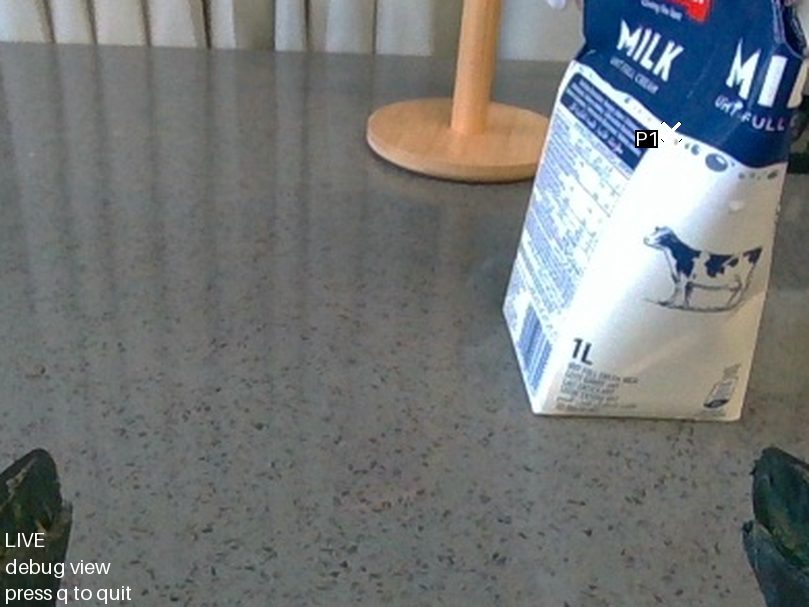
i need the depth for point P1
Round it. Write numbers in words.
twenty-four centimetres
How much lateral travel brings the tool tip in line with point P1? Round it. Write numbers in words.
right by nine centimetres
